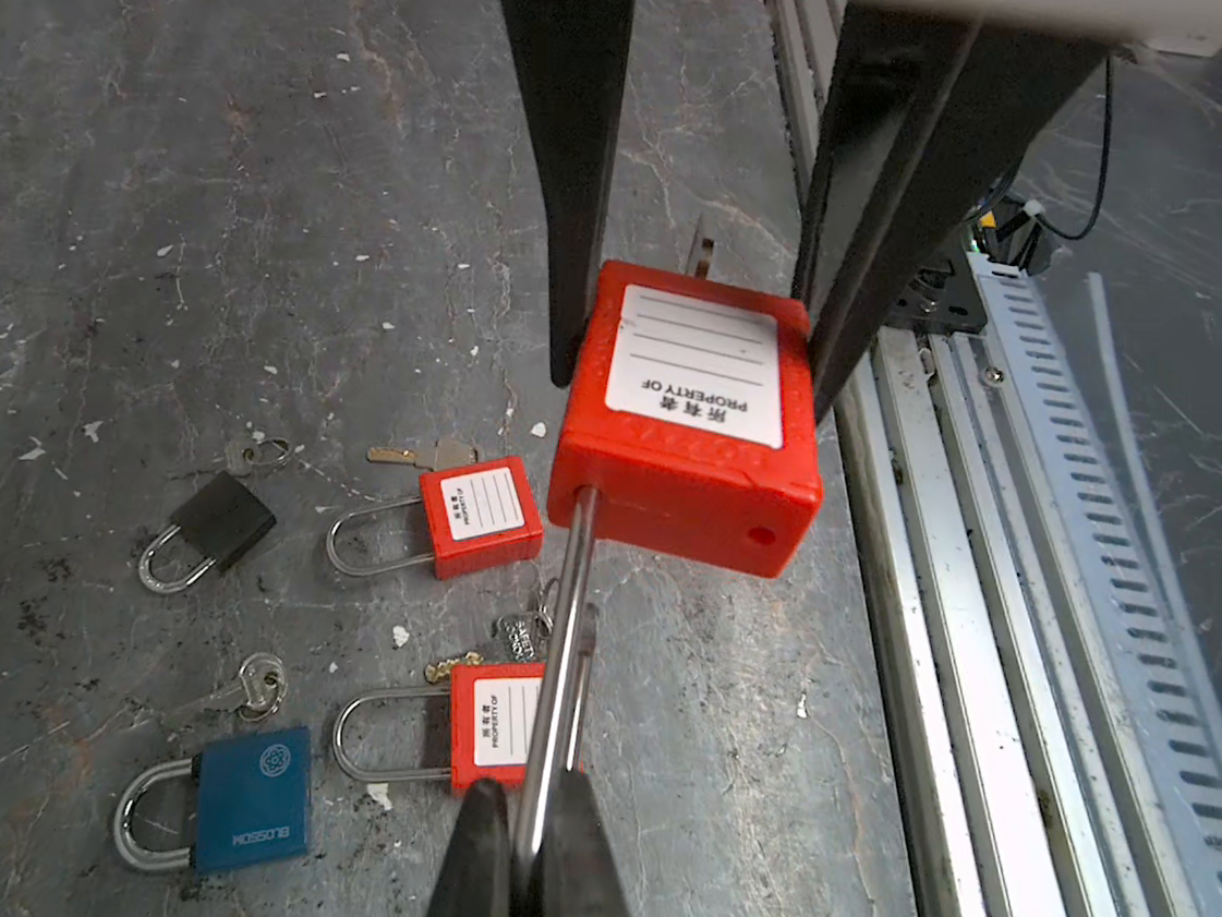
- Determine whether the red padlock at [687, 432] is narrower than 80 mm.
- yes
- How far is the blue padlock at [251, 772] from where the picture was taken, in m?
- About 0.247 m.
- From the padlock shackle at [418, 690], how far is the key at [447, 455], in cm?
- About 10.2 cm, straight-line.
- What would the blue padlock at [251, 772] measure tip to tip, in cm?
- Somewhere around 6.5 cm.
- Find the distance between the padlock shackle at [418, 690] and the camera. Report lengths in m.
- About 0.275 m.
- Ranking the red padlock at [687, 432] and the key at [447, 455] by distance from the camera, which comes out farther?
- The key lies farther out.
